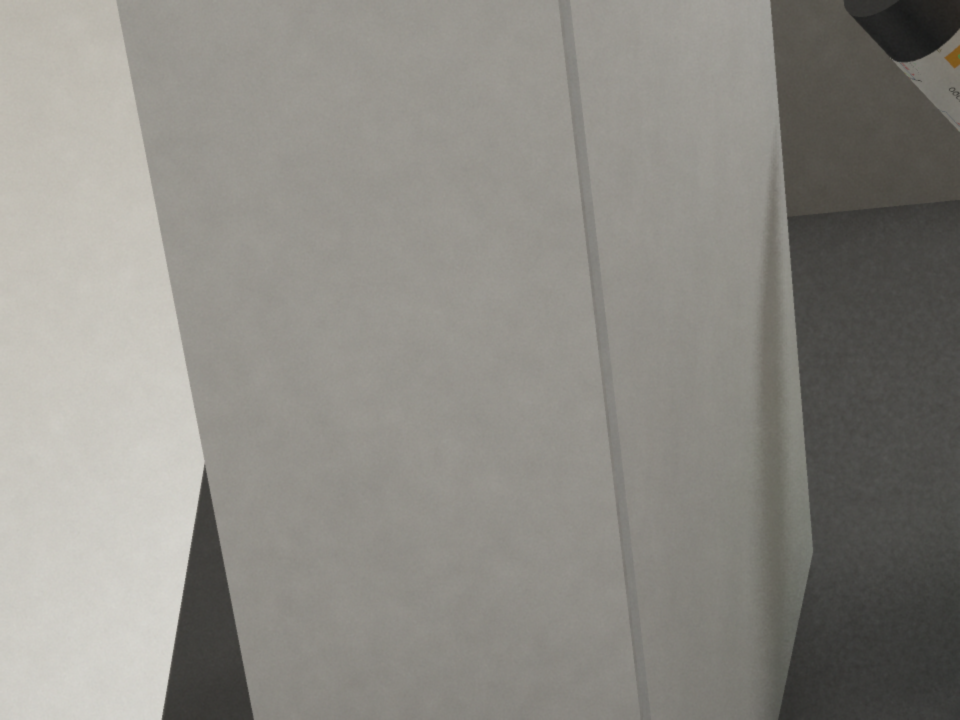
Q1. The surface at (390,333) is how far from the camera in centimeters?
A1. 131

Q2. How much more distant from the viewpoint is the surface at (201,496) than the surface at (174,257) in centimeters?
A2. 74

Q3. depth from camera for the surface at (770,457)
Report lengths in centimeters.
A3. 174

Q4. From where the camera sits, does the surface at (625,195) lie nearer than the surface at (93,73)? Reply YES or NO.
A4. YES.

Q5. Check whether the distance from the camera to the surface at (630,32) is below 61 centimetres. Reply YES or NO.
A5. NO.

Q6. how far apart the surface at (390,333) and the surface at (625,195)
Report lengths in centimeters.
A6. 12

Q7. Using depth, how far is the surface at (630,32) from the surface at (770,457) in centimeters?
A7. 46

